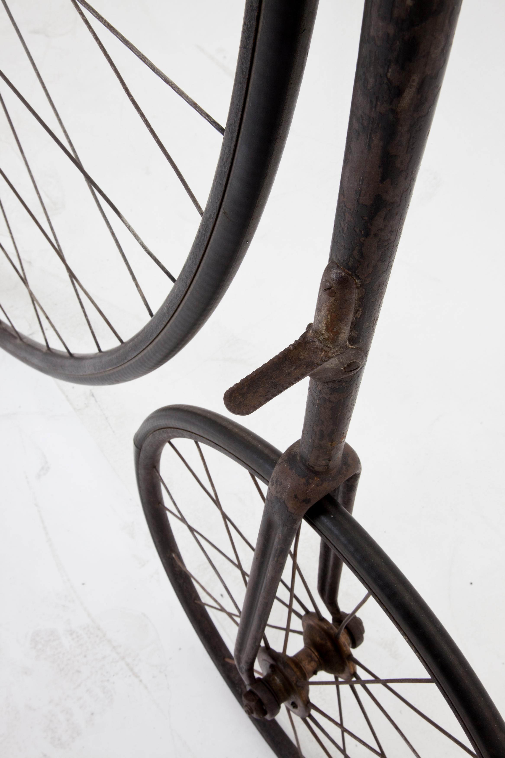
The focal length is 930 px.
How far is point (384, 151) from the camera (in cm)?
29.8
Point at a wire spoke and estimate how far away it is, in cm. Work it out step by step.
Pixel: (218, 549)
Edges: (154, 470), (301, 634)
Size in the image = √((301 − 154)² + (634 − 470)²) = 220 px
Real size ≈ 14.0 cm
Distance = focal length × real size / size in the image = 930 × 14.0 / 220 = 59.2 cm
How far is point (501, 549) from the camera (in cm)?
75.5
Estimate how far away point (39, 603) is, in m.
0.713
